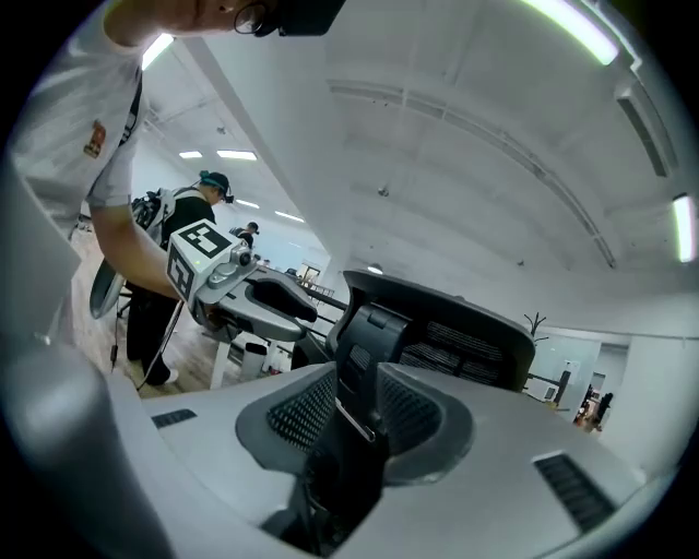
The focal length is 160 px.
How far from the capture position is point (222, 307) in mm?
150

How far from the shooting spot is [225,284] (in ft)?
0.547

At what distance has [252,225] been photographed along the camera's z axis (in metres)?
3.069

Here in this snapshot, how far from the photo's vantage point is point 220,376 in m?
1.072
